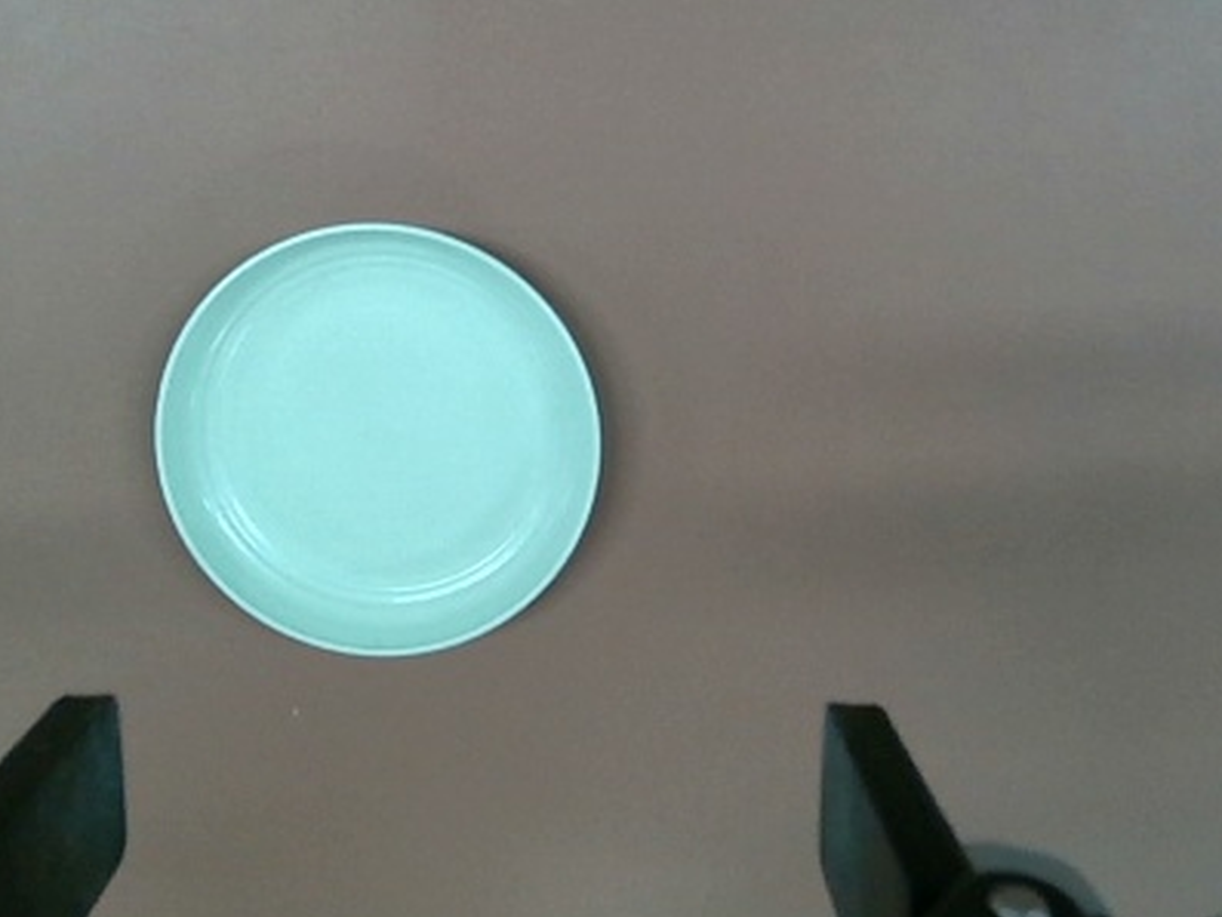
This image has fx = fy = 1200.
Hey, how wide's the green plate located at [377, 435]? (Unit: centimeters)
20
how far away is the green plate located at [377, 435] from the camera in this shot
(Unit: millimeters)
550
